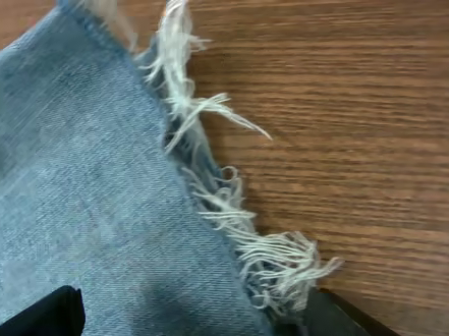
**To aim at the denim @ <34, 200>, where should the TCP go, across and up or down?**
left by 6.7 cm / up by 0.8 cm

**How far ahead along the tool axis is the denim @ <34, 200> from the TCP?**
4.8 cm

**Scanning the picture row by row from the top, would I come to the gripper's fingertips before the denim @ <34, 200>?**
no

